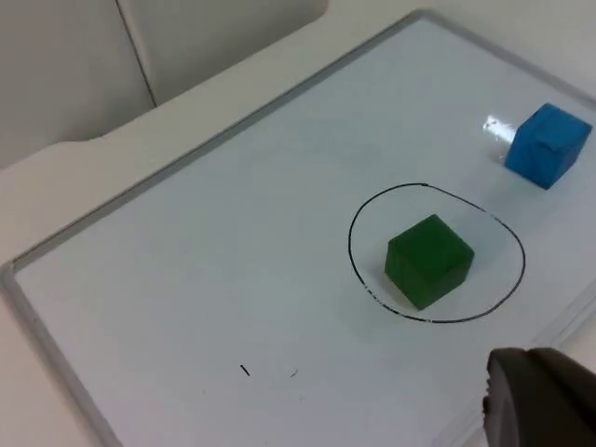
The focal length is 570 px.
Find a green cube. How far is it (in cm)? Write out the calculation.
Pixel: (429, 259)
Opposite edges: (397, 287), (456, 234)
Span in the image = √((456 − 397)² + (287 − 234)²) = 79 px
Physical span ≈ 6.9 cm
Depth = focal length × physical span / span in the image = 570 × 6.9 / 79 = 49.8 cm
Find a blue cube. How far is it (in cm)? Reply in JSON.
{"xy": [547, 145], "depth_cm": 52.2}
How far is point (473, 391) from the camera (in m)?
0.443
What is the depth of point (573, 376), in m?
0.103
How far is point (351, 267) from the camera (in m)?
0.517
